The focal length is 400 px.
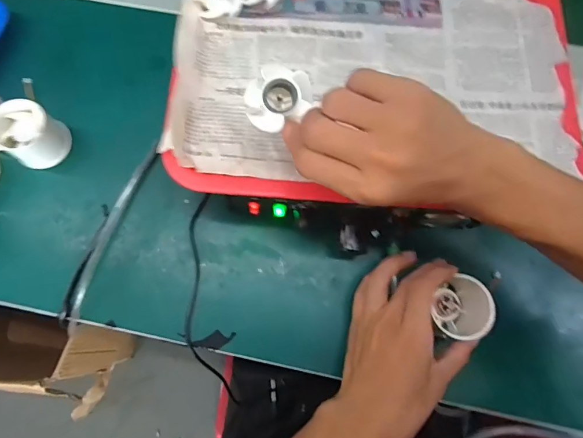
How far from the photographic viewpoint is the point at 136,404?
101.5 cm

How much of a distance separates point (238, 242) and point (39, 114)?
231 mm

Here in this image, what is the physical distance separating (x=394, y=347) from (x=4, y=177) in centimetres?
40.9

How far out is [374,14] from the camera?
14.07 inches

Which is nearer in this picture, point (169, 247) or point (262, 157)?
point (262, 157)

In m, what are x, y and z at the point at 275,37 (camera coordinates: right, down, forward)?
(-0.015, -0.163, 0.348)

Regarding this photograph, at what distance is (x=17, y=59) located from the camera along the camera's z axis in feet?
1.331

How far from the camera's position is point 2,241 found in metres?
0.382

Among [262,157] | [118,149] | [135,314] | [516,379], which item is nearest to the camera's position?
[262,157]

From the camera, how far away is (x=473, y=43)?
36.0 cm

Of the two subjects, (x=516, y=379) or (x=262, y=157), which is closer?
(x=262, y=157)

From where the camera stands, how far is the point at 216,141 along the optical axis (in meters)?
0.325

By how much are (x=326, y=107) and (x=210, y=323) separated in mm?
245

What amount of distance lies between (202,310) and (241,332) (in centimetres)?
4.2

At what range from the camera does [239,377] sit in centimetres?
53.8

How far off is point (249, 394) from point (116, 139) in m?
0.355

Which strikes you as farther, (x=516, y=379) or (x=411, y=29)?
(x=516, y=379)

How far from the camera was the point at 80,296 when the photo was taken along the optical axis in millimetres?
350

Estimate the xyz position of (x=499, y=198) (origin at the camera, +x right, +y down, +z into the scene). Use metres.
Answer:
(0.123, -0.013, 0.253)

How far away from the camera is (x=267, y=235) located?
397 millimetres

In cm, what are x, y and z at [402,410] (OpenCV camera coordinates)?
(8.0, 14.1, 31.9)

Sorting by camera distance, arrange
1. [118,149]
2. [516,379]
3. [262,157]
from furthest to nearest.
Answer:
[516,379] > [118,149] > [262,157]

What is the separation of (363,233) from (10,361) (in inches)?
31.40
